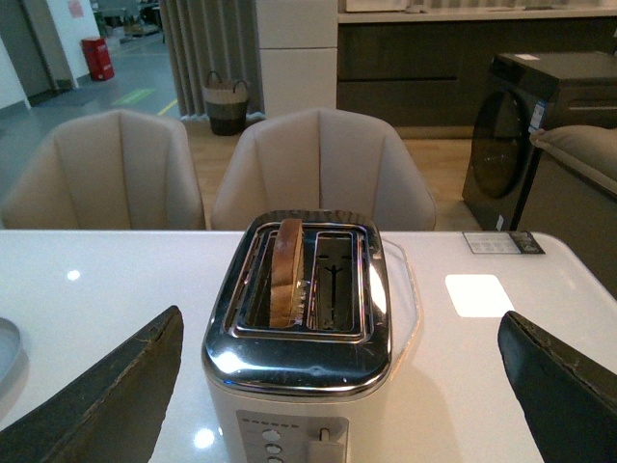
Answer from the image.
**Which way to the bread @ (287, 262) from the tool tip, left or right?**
Left.

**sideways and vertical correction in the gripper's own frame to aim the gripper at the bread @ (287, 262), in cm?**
3 centimeters left; 11 centimeters down.

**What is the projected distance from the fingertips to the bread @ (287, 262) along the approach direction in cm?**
20 centimeters.

